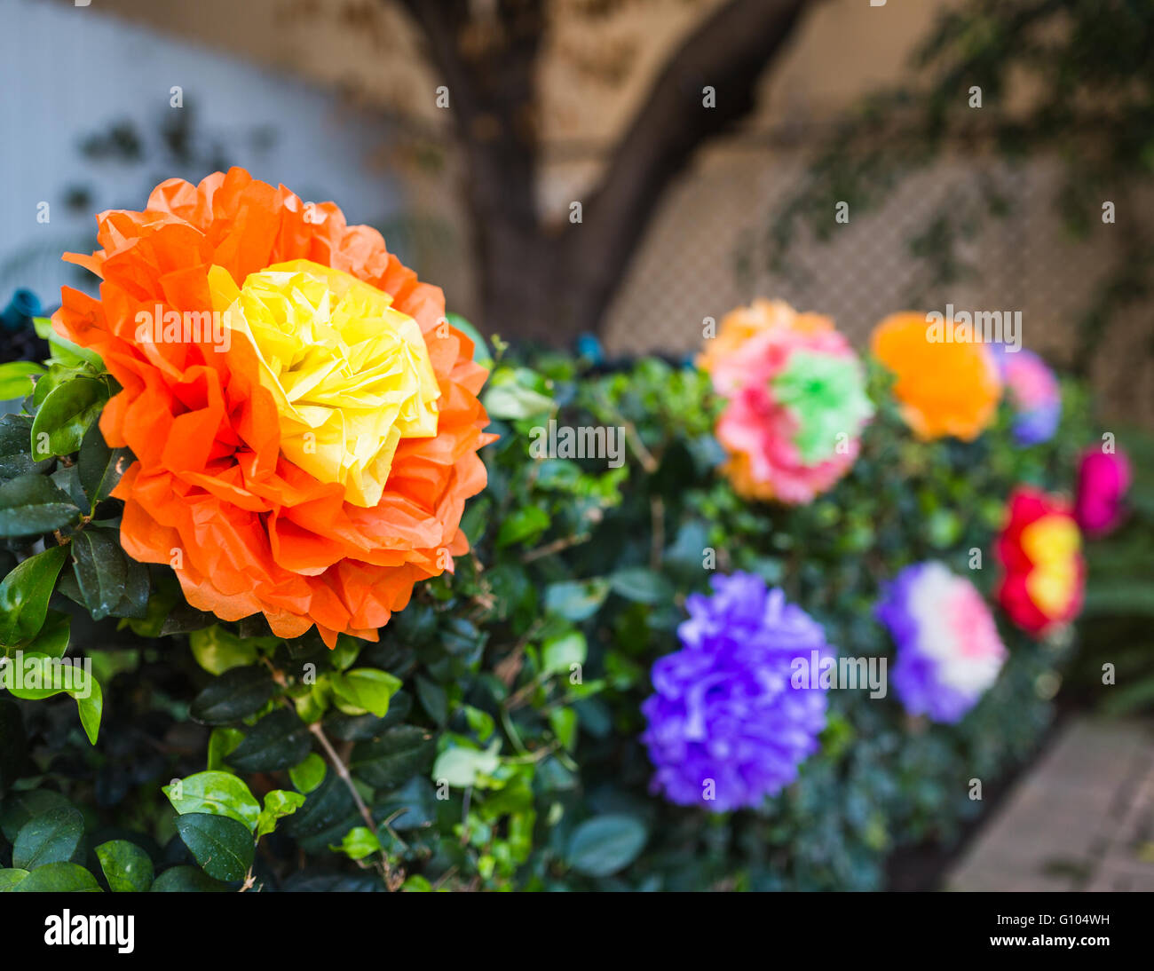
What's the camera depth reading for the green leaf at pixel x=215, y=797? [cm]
79.0 centimetres.
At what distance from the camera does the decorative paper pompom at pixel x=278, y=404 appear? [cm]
71.2 centimetres.
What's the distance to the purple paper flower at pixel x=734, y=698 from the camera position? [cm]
111.4 centimetres.
